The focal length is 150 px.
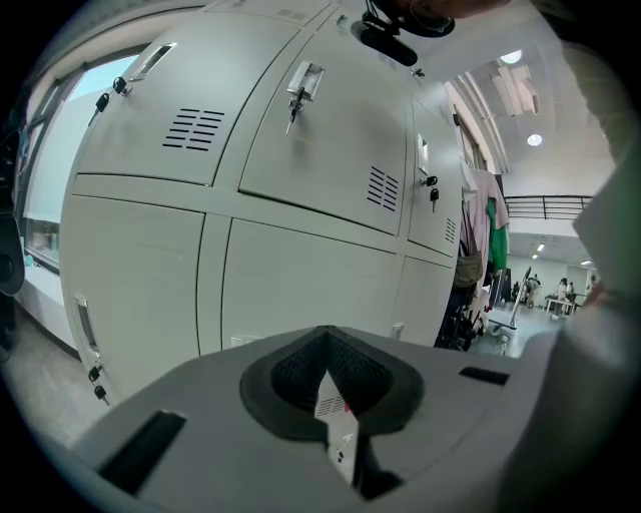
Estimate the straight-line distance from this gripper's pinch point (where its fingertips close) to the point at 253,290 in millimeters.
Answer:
110

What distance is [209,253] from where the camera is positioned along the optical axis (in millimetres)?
147

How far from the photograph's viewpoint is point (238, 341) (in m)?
0.17

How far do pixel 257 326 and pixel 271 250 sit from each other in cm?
9.9

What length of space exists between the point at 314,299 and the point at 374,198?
0.18 meters

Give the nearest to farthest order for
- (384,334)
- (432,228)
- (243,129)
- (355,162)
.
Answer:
(243,129) → (355,162) → (384,334) → (432,228)

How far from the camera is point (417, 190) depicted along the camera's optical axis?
27.4 cm

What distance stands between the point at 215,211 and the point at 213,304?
107 millimetres

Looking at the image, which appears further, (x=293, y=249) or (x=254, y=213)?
(x=293, y=249)

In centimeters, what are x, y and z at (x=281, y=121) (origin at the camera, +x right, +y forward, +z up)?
(-5.3, 15.7, 17.5)

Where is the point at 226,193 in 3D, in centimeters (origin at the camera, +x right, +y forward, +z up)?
(-10.8, 14.7, 6.9)

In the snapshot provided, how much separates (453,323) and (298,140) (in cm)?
135.3

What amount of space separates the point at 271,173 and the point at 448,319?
1321mm

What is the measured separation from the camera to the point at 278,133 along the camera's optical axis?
158 millimetres

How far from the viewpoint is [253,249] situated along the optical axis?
6.55 inches

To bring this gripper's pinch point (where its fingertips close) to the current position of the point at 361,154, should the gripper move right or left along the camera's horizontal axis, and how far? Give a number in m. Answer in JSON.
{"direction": "right", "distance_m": 0.053}

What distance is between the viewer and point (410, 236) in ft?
0.90

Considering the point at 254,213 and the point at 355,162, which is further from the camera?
the point at 355,162

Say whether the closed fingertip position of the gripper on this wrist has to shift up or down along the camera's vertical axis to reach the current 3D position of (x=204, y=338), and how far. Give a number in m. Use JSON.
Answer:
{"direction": "down", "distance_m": 0.053}

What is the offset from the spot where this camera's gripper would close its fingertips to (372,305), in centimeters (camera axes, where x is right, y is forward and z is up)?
(7.9, 13.9, -3.5)

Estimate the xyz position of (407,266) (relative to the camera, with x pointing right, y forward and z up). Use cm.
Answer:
(16.9, 27.8, -2.3)

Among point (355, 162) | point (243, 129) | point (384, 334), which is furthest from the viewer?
point (384, 334)

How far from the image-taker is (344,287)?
0.22 meters

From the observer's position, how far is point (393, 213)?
24.8 centimetres

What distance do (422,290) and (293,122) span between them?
1.337ft

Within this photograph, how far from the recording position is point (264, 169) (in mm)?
160

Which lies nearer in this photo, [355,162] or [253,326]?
[253,326]
